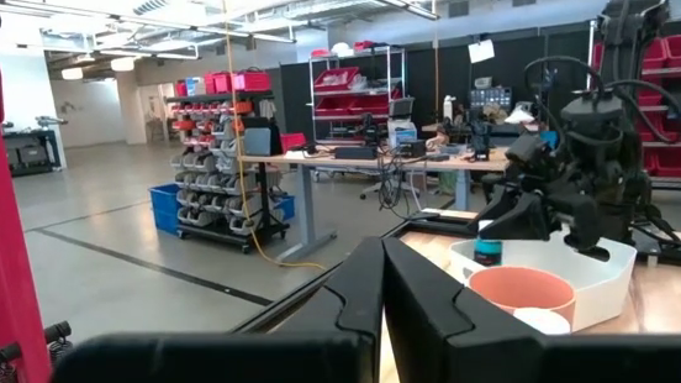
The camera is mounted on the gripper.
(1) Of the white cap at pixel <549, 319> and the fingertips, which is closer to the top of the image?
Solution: The fingertips
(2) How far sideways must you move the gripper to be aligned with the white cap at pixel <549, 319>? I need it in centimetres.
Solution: Right 9.0 centimeters
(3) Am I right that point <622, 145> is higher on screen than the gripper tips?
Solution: Yes
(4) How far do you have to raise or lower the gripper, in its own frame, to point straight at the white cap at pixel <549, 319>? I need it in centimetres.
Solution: Down 7.1 centimeters
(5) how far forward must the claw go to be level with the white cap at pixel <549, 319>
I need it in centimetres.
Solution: 6.5 centimeters
